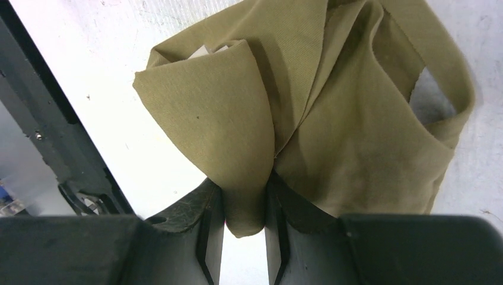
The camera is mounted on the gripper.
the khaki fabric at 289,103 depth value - 0.11 m
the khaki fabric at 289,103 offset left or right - Right 0.02 m
